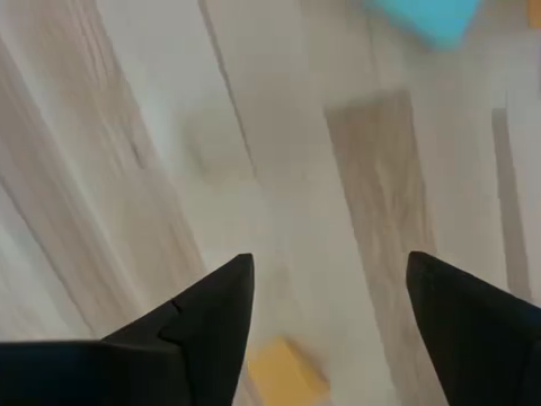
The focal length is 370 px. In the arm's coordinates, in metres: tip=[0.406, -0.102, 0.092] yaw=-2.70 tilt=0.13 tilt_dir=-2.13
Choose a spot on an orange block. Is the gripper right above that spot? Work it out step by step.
Orange block: pixel (291, 385)
Going straight down, the gripper lands at: (296, 194)
Gap right in the image: about -0.005 m
Gap up in the image: about -0.117 m
Image right, in the arm's axes = (cos(yaw), sin(yaw)) = (cos(-2.70), sin(-2.70)) = (-0.904, -0.427)
Image up, in the arm's axes = (-sin(yaw), cos(yaw)) = (0.427, -0.904)
Move = gap right * image right + gap up * image up = -0.005 * (-0.904, -0.427) + (-0.117) * (0.427, -0.904) = (-0.045, 0.108) m
Goal = tip + move = (0.406, -0.102) + (-0.045, 0.108) = (0.361, 0.006) m
Distance to move = sqrt((-0.045)^2 + 0.108^2) = 0.117 m
Lined up (within 0.02 m)? 0.117 >= 0.02, so no
